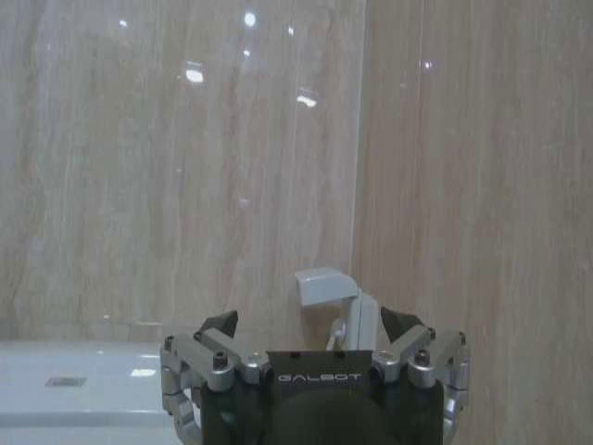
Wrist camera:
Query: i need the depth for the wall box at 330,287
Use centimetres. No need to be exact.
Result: 55 cm
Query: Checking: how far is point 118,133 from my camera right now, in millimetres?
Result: 571 mm
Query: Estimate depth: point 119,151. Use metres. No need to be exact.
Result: 0.57 m
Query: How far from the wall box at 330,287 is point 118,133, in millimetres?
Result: 461 mm
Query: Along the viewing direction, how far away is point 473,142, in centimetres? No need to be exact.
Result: 38 cm
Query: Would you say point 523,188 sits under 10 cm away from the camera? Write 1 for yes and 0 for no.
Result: 0
